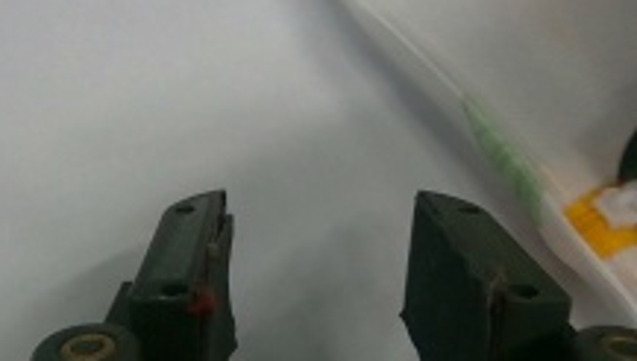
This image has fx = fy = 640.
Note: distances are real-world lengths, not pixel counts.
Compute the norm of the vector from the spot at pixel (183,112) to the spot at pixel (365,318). 6.2 cm
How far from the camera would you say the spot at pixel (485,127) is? 15.5 cm
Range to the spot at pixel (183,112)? 14.8 cm
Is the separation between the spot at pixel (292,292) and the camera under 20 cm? yep
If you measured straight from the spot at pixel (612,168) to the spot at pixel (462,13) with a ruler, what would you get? 5.3 cm
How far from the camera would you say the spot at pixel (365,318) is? 13.4 cm
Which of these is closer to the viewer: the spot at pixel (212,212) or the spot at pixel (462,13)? the spot at pixel (212,212)
